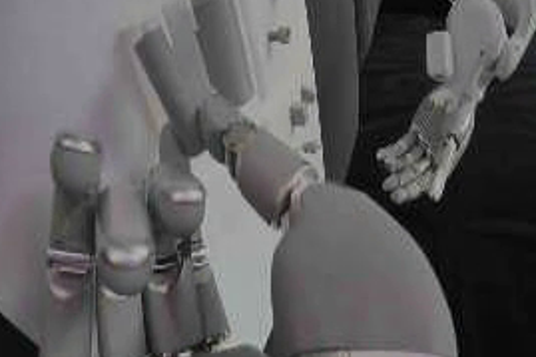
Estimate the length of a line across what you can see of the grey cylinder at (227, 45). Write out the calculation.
True size ≈ 2.3 cm
Opposite edges: (202, 51), (241, 42)
Size in pixels = √((241 - 202)² + (51 - 42)²) = 40 px
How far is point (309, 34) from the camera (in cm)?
33.3
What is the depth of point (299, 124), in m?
0.283
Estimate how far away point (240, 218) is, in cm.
22.9
